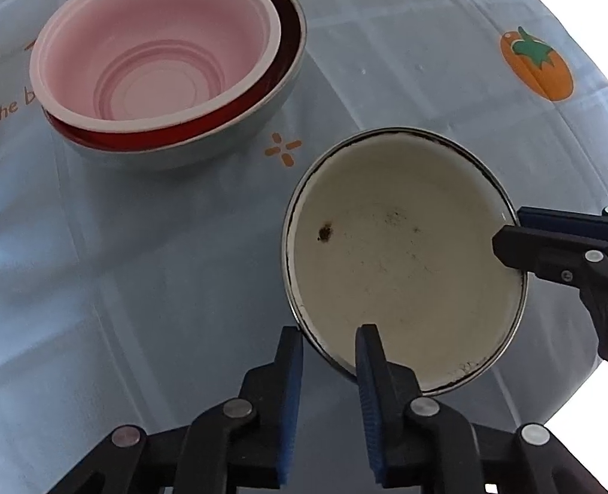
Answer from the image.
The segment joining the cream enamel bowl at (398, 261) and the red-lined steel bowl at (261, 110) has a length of 3.6 in.
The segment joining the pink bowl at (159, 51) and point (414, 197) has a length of 6.4 in.
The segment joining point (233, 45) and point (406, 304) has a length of 6.2 in.
